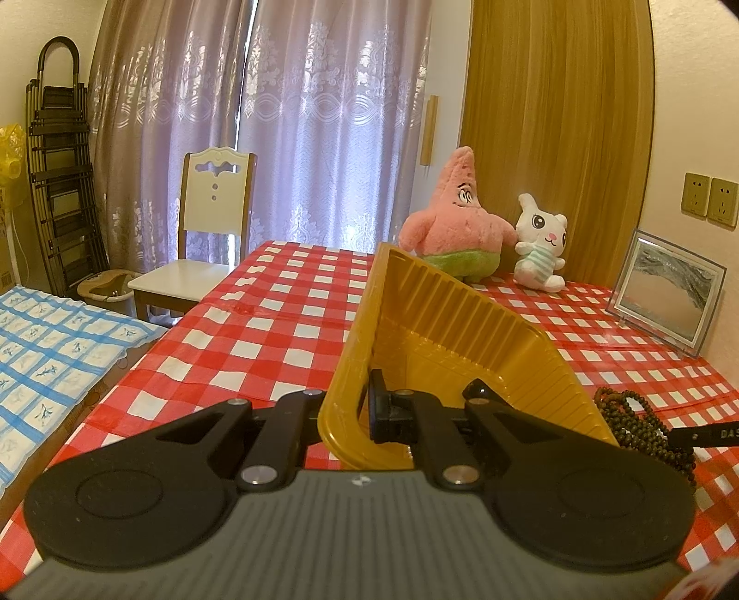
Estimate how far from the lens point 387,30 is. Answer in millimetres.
1179mm.
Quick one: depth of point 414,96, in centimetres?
130.9cm.
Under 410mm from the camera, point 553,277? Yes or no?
No.
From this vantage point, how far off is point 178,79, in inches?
50.2in.
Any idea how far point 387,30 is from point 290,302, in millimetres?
1384mm.
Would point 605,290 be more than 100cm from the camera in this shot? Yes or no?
No.
